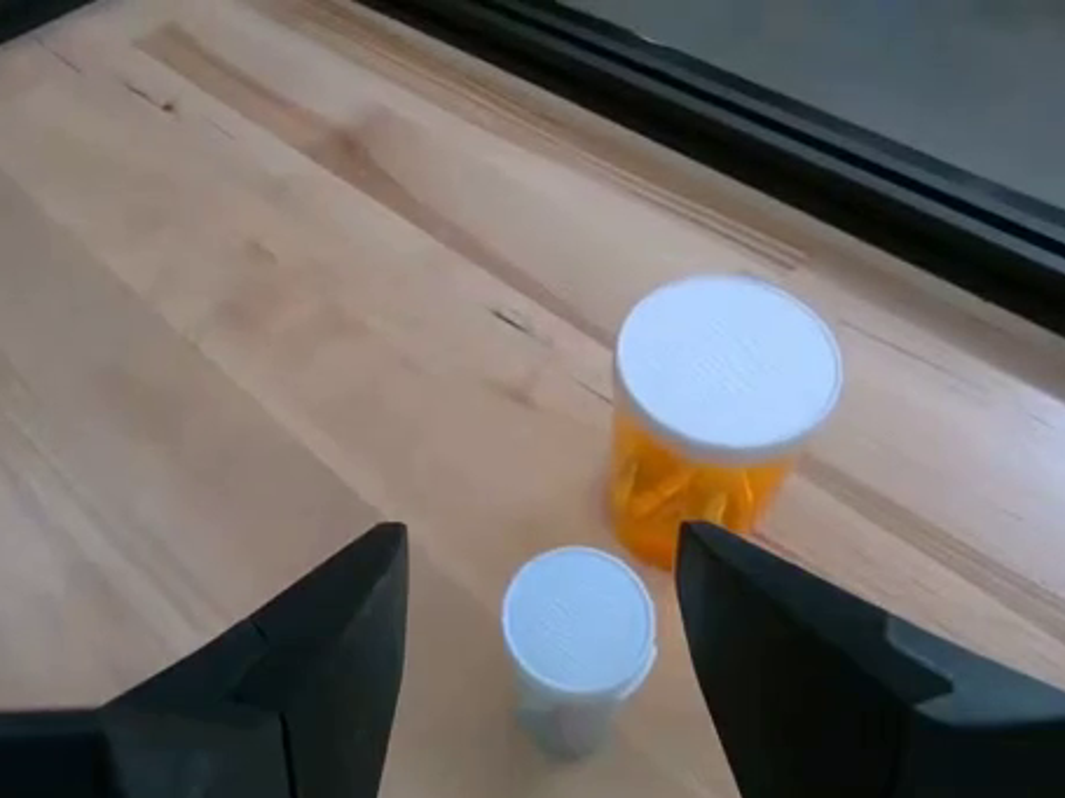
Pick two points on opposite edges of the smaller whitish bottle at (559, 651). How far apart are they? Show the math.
Physical span ≈ 2.5 cm
Opposite edges: (506, 651), (656, 651)
Apparent span = 656 - 506 = 150 px
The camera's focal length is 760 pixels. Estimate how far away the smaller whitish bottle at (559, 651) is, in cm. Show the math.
Distance from the camera = focal length × physical span / apparent span = 760 × 2.5 / 150 = 12.7 cm
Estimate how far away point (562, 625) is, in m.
0.129
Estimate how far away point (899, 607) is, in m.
0.185
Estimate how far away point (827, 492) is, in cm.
20.4
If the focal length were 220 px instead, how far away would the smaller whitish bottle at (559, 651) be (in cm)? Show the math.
Distance from the camera = focal length × physical span / apparent span = 220 × 2.5 / 150 = 3.7 cm
